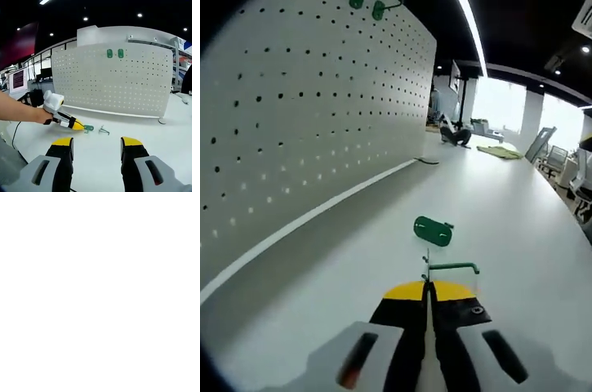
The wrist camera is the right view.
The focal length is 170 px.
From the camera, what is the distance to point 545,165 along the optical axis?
9.254ft

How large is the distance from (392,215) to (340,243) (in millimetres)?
81

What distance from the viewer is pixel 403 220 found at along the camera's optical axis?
0.22 m

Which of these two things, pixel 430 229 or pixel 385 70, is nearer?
pixel 430 229

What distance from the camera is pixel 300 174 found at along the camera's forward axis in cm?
18.2

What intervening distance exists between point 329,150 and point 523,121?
5.98 metres

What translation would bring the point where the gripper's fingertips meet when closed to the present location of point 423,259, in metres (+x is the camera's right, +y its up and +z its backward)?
(0.006, -0.009, -0.036)

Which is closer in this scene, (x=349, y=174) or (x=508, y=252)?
(x=508, y=252)

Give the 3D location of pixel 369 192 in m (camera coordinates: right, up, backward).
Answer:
(-0.044, 0.005, -0.282)

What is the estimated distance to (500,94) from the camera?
4061mm

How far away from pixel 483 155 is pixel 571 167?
156.91 inches

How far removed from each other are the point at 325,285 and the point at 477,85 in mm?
6138

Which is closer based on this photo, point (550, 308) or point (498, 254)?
point (550, 308)

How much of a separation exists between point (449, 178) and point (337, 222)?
10.09 inches

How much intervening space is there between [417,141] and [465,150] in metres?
0.35

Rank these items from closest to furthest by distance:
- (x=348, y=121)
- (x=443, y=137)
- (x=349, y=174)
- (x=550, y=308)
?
(x=550, y=308) < (x=348, y=121) < (x=349, y=174) < (x=443, y=137)

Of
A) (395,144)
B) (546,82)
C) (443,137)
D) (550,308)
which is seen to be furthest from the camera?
(546,82)

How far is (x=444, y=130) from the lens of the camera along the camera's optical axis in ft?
2.49

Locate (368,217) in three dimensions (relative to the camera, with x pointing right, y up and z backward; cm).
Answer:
(-3.6, -2.7, -22.0)

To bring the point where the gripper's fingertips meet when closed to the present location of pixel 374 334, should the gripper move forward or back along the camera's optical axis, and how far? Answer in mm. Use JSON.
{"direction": "back", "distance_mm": 72}

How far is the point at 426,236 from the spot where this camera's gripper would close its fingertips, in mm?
63

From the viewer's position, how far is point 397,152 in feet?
1.21

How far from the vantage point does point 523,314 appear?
0.09 meters

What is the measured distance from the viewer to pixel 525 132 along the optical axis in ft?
13.26

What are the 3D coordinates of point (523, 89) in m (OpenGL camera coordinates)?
(3.857, 3.545, -3.607)

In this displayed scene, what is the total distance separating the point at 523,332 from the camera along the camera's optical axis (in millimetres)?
73

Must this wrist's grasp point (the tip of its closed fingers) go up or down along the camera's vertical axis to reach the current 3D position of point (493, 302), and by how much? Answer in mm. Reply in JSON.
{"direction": "down", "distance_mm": 37}
